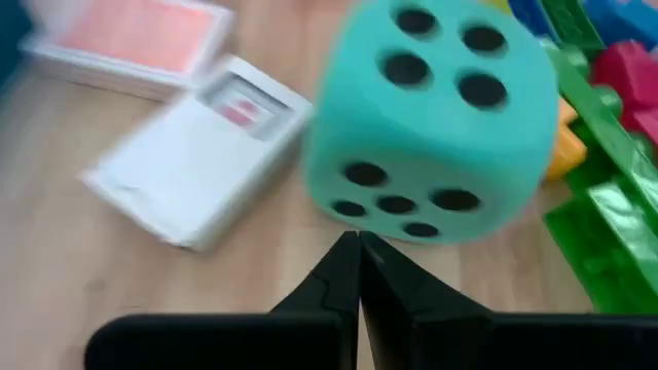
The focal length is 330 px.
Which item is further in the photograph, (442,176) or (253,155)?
(253,155)

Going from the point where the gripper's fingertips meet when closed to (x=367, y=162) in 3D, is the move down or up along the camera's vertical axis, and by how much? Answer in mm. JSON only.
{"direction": "up", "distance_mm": 28}

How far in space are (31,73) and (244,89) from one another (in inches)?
5.09

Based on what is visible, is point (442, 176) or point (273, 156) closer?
point (442, 176)

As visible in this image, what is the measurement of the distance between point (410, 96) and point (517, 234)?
11.6 cm

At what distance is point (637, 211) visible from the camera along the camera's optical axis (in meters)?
0.15

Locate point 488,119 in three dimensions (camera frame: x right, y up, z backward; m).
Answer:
(0.049, 0.021, -0.103)

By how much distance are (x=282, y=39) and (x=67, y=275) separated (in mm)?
179

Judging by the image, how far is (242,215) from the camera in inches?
6.52

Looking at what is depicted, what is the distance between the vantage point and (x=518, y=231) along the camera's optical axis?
17.6 cm

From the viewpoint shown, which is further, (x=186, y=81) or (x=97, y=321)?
(x=186, y=81)

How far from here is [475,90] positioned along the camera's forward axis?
111 millimetres

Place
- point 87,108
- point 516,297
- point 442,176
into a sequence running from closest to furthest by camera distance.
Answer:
1. point 442,176
2. point 516,297
3. point 87,108

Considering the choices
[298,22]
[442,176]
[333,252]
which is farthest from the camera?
[298,22]

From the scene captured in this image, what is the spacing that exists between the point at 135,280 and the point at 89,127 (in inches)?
3.60

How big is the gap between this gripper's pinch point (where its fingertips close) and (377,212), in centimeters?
3.7

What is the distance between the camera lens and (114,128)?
7.10 inches

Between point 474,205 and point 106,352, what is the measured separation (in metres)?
0.11

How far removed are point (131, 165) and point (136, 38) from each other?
8.5 cm

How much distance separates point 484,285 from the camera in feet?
0.53

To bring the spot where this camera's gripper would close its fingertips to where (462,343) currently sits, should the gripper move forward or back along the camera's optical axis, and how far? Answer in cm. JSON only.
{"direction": "back", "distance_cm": 6.9}

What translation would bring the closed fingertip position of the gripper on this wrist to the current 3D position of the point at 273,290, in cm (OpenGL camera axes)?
(-3.6, -2.7, -4.2)

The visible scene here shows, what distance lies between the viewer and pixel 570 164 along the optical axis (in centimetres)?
17.2

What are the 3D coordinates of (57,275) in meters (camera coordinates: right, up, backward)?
(-0.121, -0.039, -0.145)

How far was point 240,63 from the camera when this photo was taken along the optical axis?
18.2 centimetres

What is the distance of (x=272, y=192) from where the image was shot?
173 millimetres

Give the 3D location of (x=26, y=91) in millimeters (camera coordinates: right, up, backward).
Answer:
(-172, 54, -185)
